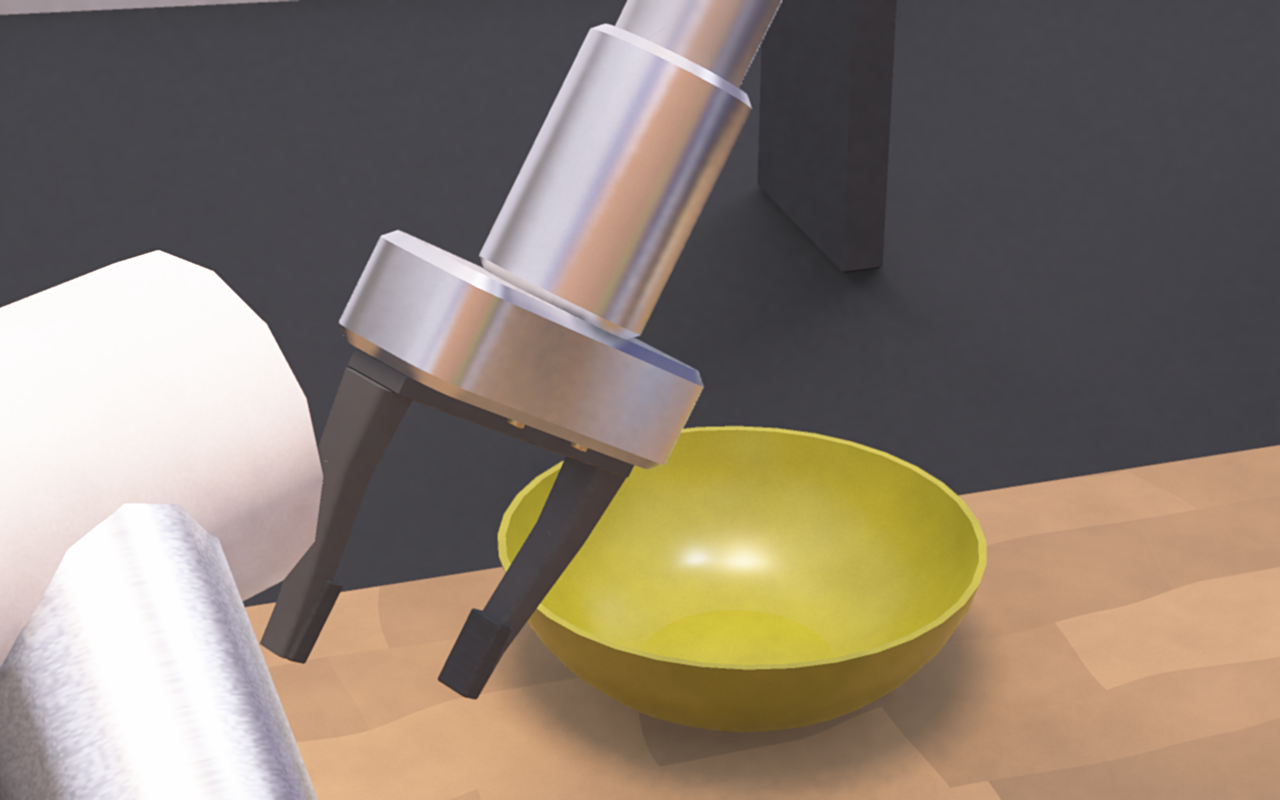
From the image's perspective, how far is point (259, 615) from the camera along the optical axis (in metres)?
1.117

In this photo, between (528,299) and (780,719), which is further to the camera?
(780,719)

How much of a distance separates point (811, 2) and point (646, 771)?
2.397 m

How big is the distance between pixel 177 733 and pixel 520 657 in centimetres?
63.6

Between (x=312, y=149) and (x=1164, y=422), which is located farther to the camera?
(x=312, y=149)

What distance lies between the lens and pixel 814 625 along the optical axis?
3.625ft

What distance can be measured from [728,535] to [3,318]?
66.3 cm

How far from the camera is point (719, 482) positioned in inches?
44.92

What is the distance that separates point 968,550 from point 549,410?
0.342 meters

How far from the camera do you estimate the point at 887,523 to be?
43.94 inches

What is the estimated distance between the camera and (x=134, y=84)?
154.83 inches

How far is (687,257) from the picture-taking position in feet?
11.127

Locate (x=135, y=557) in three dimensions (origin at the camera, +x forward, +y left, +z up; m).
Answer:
(0.474, 0.088, -0.028)

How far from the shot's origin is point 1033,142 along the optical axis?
375.4 centimetres

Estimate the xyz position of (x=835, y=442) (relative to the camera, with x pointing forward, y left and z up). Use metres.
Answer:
(1.130, -0.081, -0.018)

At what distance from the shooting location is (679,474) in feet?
3.734

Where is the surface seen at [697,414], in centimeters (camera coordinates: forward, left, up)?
(300.5, -6.4, -1.6)

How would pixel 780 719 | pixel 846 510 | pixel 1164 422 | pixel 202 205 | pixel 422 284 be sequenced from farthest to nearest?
pixel 202 205
pixel 1164 422
pixel 846 510
pixel 780 719
pixel 422 284

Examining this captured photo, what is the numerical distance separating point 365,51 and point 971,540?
3106mm

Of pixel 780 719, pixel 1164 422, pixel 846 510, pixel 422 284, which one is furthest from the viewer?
pixel 1164 422

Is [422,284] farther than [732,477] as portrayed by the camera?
No

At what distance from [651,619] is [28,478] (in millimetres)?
652

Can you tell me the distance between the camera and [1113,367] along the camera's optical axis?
3120 millimetres
